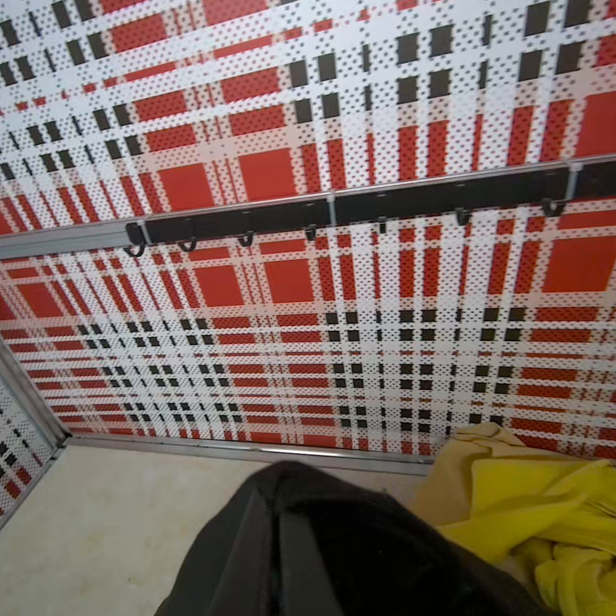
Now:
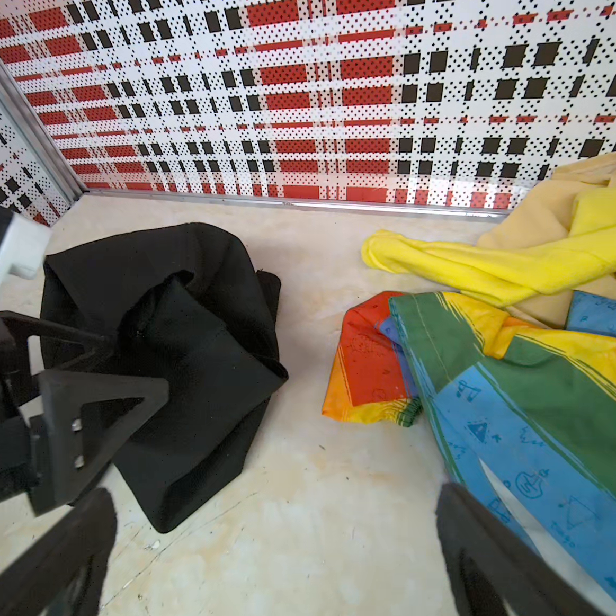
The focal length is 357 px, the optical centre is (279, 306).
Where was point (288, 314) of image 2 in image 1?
hidden
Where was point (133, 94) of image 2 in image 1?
[123, 373]
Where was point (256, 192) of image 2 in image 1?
[227, 437]
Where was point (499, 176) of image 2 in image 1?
[418, 430]
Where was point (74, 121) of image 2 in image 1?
[68, 388]
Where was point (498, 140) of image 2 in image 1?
[410, 409]
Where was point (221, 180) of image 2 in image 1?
[196, 427]
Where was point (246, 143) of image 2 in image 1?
[217, 404]
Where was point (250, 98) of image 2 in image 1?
[221, 379]
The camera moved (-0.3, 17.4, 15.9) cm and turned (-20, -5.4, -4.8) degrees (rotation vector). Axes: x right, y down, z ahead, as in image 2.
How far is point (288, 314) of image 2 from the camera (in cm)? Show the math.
Same point in image 1: hidden, so can't triangulate
Estimated depth ≈ 44.9 cm
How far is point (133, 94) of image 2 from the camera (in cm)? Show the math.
Same point in image 1: (123, 373)
Lens distortion: small, but non-square pixels can throw off triangulation
Estimated depth ≈ 59.3 cm
